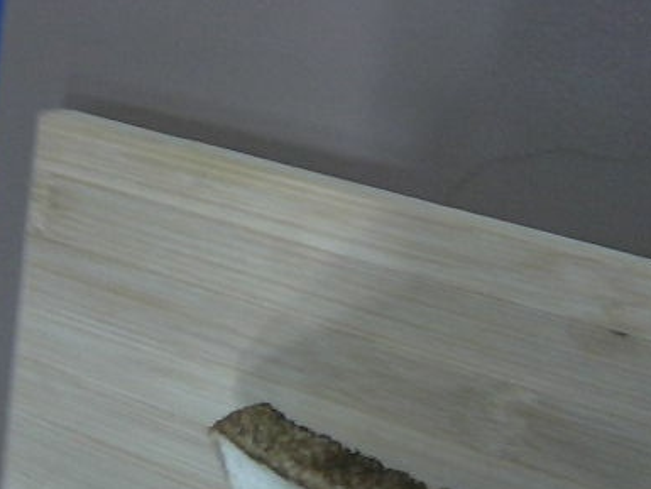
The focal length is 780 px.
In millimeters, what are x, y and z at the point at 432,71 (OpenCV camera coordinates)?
(32, -52, 232)

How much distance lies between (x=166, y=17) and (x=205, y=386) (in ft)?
0.40

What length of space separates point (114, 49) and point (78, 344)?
0.10m

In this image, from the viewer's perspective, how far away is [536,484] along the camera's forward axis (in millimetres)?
225

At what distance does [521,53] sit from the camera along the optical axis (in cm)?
22.2

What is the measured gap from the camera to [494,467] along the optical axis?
0.750 feet

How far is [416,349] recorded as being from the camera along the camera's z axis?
23.1 centimetres

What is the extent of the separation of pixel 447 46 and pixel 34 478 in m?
0.21

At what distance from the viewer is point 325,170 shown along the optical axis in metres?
0.25

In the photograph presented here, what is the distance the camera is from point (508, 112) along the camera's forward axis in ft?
0.74

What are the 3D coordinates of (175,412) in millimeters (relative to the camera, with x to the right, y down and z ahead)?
(-49, 55, 265)

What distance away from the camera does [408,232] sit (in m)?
0.23

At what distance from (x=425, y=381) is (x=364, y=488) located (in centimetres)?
7.3

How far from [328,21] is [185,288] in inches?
3.79

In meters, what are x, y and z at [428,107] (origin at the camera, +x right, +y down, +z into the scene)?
(0.031, -0.042, 0.234)

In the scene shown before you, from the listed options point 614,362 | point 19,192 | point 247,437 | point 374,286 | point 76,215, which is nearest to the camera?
point 247,437

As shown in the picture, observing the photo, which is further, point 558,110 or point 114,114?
point 114,114

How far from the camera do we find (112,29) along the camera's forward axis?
26.6 centimetres

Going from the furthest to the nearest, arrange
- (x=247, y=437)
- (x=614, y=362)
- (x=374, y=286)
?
(x=374, y=286), (x=614, y=362), (x=247, y=437)

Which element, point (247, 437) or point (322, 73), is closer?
point (247, 437)

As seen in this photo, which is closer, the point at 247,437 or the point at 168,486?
the point at 247,437

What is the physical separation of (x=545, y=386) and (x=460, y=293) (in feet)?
0.11

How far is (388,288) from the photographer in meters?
0.23
